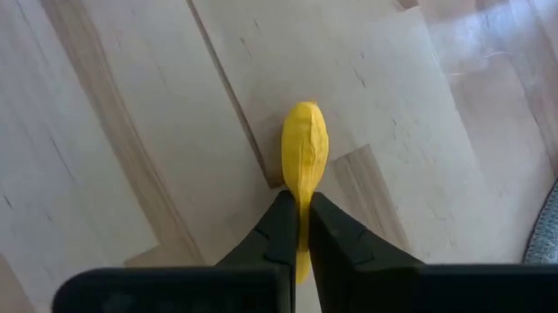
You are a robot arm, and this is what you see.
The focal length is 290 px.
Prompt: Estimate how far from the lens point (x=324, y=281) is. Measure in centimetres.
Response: roughly 8.2 centimetres

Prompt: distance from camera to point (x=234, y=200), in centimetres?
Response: roughly 10.6 centimetres

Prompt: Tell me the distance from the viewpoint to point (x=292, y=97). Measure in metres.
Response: roughly 0.110 metres

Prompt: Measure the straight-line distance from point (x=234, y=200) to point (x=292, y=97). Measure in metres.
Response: roughly 0.043 metres

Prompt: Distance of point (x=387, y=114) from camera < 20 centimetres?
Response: yes

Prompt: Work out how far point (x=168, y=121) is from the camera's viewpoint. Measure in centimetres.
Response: roughly 10.2 centimetres

